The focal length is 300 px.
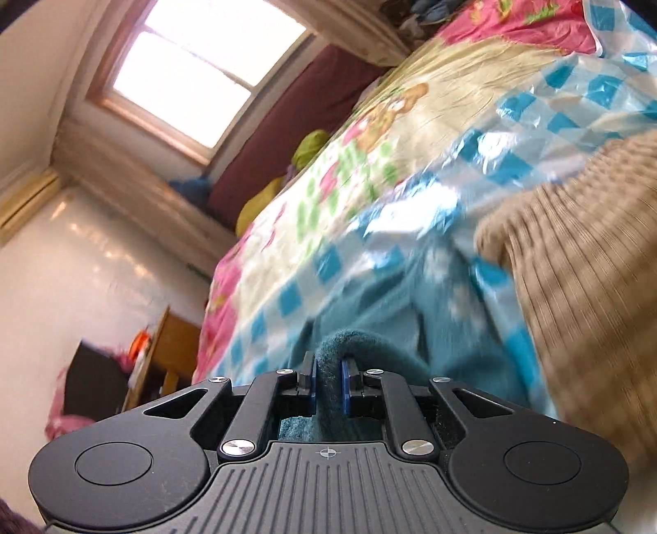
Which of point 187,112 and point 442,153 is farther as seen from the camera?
point 187,112

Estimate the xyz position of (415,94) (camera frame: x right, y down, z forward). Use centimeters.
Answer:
(22.2, -47.9, 65.1)

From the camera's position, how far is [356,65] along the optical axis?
155.1 centimetres

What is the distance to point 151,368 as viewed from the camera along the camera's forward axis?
1362mm

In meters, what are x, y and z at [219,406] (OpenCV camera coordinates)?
(-0.030, 0.035, 0.078)

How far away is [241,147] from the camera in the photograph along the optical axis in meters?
2.086

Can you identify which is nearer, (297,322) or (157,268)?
(297,322)

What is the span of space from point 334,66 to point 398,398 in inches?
80.06

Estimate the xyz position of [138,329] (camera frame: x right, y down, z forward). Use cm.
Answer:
(-135.2, 33.5, 186.8)

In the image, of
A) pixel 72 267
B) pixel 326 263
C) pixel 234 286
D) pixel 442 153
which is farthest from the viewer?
pixel 72 267

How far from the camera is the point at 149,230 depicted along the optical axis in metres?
2.226

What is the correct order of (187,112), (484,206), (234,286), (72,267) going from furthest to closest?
(187,112) > (72,267) > (234,286) > (484,206)

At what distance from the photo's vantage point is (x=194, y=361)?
1510 millimetres

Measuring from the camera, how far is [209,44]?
162.8 cm

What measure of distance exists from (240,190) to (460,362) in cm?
221.4

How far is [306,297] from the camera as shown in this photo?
563mm

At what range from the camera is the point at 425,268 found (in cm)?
33.5

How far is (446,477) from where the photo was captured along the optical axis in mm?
46

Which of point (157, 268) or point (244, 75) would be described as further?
point (157, 268)

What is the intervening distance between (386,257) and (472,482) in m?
0.403

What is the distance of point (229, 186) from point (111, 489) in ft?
7.796

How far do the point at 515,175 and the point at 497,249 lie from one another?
151 mm

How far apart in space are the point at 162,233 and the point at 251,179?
2.906 feet
